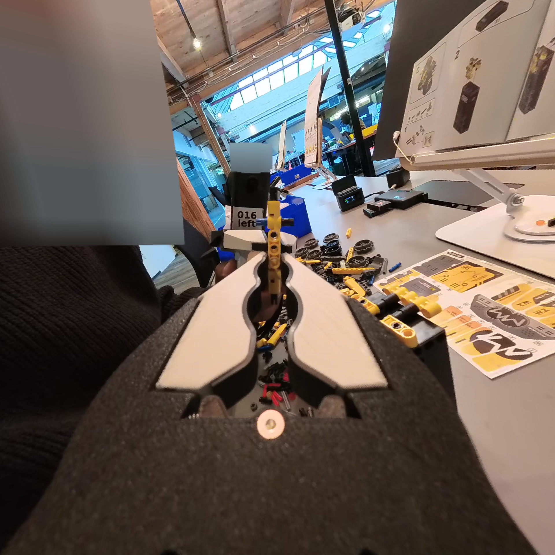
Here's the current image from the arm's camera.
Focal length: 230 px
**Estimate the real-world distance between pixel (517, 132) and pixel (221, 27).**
6225 mm.

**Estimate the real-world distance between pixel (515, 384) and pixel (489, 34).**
327 mm.

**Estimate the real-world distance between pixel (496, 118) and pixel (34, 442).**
486 mm.

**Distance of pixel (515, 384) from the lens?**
181 mm.

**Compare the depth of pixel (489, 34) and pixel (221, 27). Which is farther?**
Pixel (221, 27).

